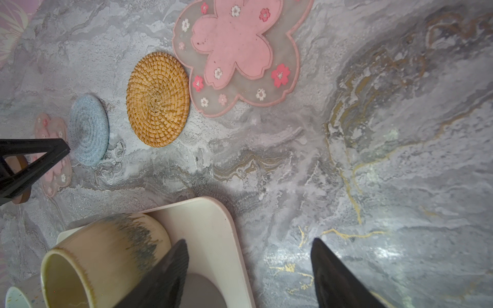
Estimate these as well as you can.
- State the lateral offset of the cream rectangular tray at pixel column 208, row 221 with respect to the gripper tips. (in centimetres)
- Left 4.2cm.
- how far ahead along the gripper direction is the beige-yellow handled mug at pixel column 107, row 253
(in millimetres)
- 36mm.
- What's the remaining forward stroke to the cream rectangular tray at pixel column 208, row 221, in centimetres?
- 7.8cm.
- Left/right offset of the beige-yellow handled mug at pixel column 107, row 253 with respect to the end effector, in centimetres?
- Left 12.1cm.
